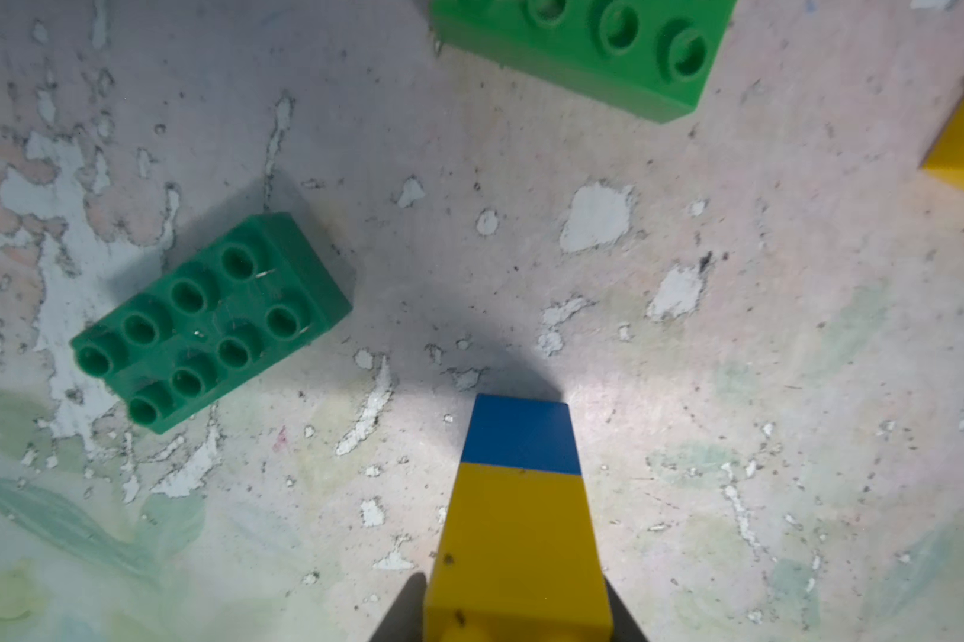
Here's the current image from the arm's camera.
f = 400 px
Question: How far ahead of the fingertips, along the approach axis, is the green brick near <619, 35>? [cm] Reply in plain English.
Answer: Only counting the approach direction, the green brick near <619, 35> is forward of the fingertip plane by 4.4 cm.

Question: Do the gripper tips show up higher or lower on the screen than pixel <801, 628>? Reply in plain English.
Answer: The gripper tips are higher in the image.

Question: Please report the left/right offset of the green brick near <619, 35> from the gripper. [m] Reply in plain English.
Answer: Centering the tool tip on the green brick near <619, 35> calls for a sideways translation of 0.024 m to the right.

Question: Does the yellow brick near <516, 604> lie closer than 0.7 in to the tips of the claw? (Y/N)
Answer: N

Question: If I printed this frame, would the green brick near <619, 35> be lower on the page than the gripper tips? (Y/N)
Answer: N.

